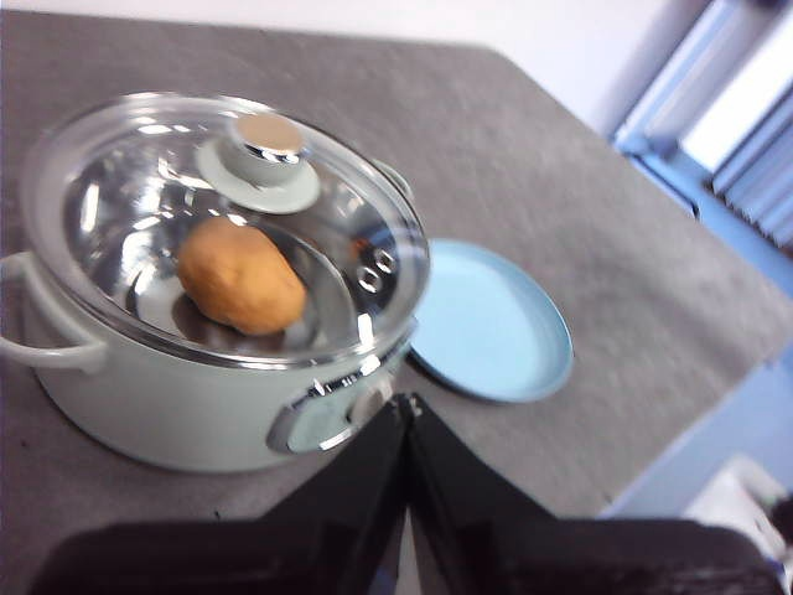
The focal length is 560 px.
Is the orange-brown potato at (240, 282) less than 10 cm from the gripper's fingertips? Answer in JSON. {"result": false}
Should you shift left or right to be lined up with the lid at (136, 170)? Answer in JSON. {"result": "left"}
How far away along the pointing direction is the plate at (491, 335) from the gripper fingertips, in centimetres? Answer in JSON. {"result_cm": 39.7}
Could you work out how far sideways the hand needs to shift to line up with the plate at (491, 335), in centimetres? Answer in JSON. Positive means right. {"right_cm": 8.5}
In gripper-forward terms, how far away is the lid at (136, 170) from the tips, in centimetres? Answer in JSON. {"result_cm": 27.0}
